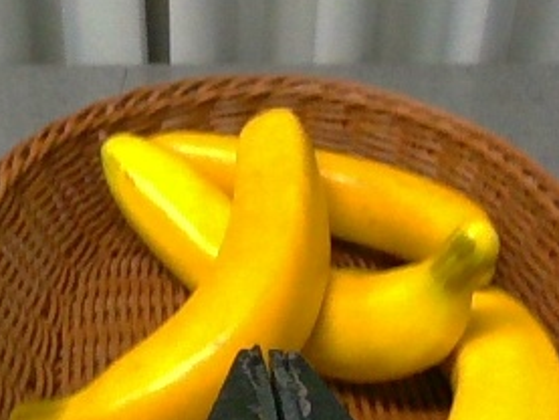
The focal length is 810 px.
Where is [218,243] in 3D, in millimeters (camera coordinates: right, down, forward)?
(-25, 13, 329)

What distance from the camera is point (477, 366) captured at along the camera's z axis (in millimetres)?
285

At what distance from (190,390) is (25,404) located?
59 millimetres

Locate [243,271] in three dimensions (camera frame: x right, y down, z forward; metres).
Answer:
(-0.013, 0.021, 0.280)

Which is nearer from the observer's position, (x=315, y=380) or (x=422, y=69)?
(x=315, y=380)

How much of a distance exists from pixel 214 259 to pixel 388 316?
6.6 centimetres

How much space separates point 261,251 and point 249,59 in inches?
16.48

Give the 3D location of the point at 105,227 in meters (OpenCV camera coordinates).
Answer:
(-0.087, 0.009, 0.397)

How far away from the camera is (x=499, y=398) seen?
0.268 m

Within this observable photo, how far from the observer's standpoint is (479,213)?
0.353 m

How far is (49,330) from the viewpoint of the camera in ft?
1.085

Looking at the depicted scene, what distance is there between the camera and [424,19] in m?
0.678

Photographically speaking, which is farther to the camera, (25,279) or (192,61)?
(192,61)

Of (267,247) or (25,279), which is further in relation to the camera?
(25,279)

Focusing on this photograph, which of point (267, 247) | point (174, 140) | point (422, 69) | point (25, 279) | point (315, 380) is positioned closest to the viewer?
point (315, 380)

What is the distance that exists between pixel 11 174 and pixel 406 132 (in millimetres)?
197

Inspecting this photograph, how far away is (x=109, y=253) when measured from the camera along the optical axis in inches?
15.19

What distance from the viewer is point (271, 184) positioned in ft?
1.045

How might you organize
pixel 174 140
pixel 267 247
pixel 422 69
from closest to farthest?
pixel 267 247 < pixel 174 140 < pixel 422 69

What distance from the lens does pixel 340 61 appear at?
0.671 meters

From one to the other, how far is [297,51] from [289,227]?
1.345ft

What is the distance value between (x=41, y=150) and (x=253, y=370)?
0.296 metres

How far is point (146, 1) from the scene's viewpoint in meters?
0.630
